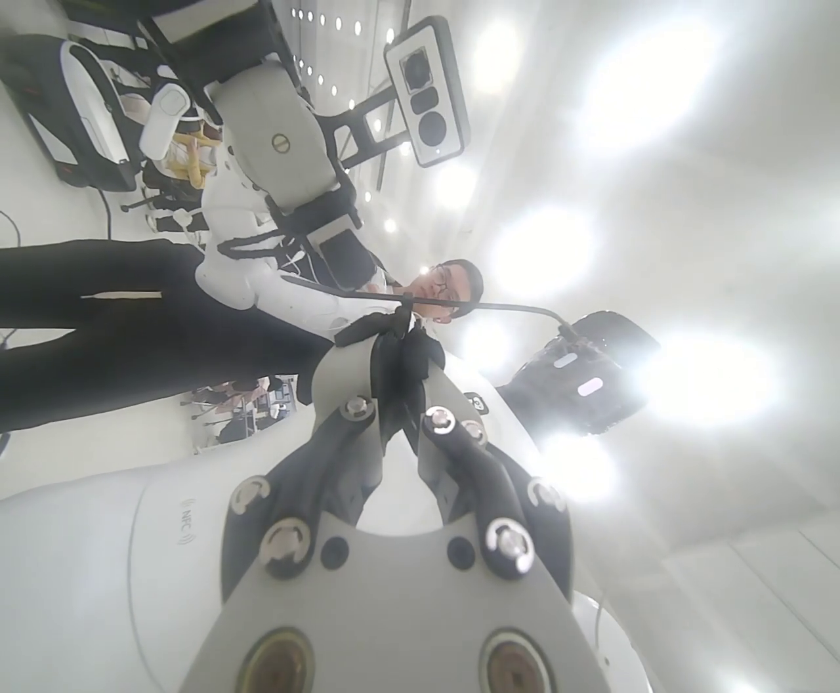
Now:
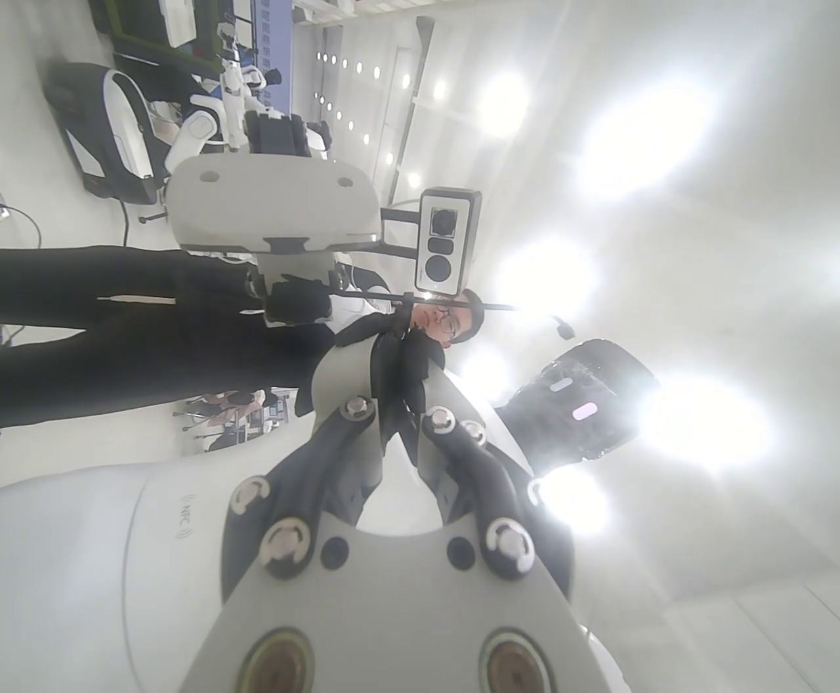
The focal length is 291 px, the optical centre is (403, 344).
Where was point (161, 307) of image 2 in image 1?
[147, 302]
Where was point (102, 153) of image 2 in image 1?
[70, 137]
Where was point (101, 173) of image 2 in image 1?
[73, 160]
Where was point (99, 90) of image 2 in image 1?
[57, 66]
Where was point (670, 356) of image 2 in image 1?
[672, 318]
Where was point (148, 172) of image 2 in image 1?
[123, 156]
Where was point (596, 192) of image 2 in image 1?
[597, 149]
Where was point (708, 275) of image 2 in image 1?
[713, 232]
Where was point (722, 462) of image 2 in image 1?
[722, 419]
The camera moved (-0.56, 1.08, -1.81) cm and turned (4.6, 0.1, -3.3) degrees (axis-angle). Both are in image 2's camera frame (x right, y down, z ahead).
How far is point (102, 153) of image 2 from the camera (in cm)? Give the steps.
Same point in image 1: (70, 137)
Lens distortion: small
Without the rotation = (70, 137) rotated by (-4.6, -0.1, 3.3) degrees = (98, 153)
Disparity in x = 98 - 102 = -4 px, too small to triangulate
Estimated depth ≈ 171.8 cm
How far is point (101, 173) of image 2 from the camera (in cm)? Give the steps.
Same point in image 1: (73, 160)
Lens distortion: small
Without the rotation = (73, 160) rotated by (-4.6, -0.1, 3.3) degrees = (98, 173)
Disparity in x = 98 - 101 = -3 px, too small to triangulate
Estimated depth ≈ 180.6 cm
